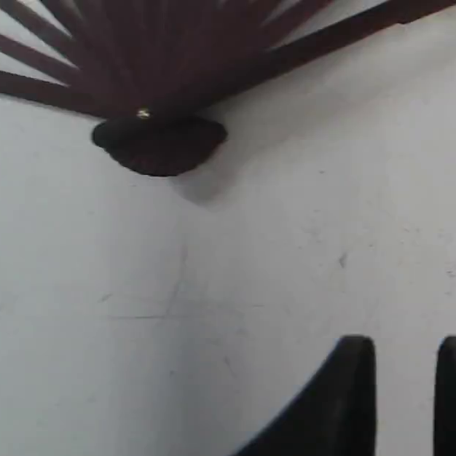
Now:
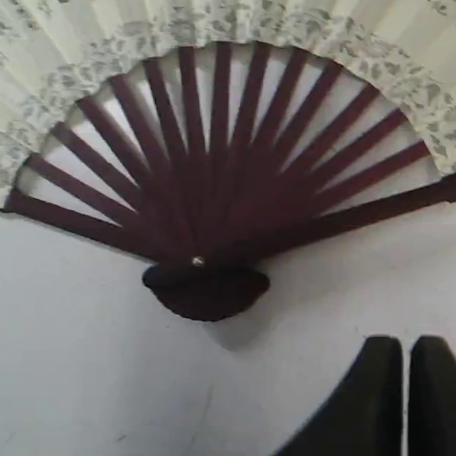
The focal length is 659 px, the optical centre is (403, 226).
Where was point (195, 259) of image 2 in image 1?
[140, 112]
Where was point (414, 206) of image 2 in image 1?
[367, 31]
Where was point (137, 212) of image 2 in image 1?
[77, 67]
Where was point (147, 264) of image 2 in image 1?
[95, 121]
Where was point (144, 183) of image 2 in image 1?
[79, 34]
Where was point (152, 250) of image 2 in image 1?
[98, 107]
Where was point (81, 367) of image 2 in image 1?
[53, 233]
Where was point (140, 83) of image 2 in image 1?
out of view
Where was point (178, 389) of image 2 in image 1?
[151, 246]
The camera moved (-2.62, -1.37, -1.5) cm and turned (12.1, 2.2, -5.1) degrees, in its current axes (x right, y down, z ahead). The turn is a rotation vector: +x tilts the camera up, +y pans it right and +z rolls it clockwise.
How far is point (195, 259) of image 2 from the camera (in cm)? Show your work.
Same point in image 1: (140, 112)
Lens distortion: small
Corrected for the turn = (140, 112) rotated by (-12.1, -2.2, 5.1) degrees = (120, 228)
Parallax in x = 120 − 195 = -75 px
Pixels from centre = 120 − 403 = -283 px
Depth = (focal length × move right − pixels from centre × move ahead) / parallax = (659 × (-2.62) − (-283) × (-1.5)) / (-75) = (-1726.58 − 424.5) / (-75) = -2151.08 / (-75) = 28.7 cm
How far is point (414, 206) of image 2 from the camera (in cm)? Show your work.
Same point in image 1: (367, 31)
Lens distortion: small
Corrected for the turn = (367, 31) rotated by (-12.1, -2.2, 5.1) degrees = (354, 172)
Parallax in x = 354 − 414 = -60 px
Pixels from centre = 354 − 403 = -49 px
Depth = (focal length × move right − pixels from centre × move ahead) / parallax = (659 × (-2.62) − (-49) × (-1.5)) / (-60) = (-1726.58 − 73.5) / (-60) = -1800.08 / (-60) = 30.0 cm
